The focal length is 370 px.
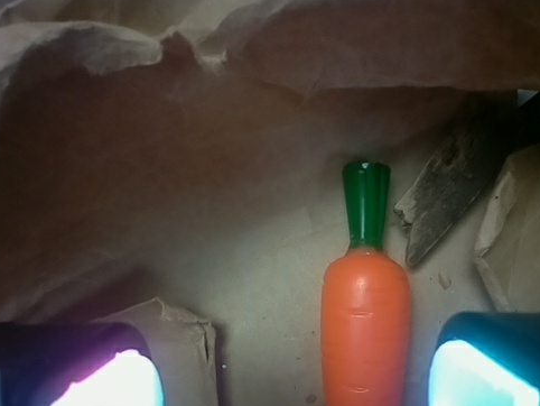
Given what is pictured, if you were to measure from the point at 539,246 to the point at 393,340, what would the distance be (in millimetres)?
64

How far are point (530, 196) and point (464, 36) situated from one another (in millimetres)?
82

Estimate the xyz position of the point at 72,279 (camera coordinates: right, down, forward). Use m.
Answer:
(-0.079, 0.030, 0.144)

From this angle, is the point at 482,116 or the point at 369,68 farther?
the point at 482,116

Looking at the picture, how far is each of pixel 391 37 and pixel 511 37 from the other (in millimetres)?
26

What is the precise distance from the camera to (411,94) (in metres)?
0.135

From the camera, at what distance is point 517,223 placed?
12.7 centimetres

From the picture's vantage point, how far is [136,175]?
0.126 metres

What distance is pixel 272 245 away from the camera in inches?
5.63

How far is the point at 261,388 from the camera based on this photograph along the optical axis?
0.129m

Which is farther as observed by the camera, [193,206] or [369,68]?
[193,206]

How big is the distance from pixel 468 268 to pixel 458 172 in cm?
3.6

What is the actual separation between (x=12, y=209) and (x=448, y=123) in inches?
5.83

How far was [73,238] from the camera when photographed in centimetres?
13.2

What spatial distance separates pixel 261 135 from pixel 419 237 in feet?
0.227

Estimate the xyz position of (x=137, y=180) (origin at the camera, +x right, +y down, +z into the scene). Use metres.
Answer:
(-0.046, -0.008, 0.128)

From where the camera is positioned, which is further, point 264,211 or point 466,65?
point 264,211

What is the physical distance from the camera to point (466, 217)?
133mm

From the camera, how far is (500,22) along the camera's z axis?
7.1cm

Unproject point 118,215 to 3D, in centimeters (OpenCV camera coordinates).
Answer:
(-5.6, 0.5, 13.6)

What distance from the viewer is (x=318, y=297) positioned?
135 millimetres
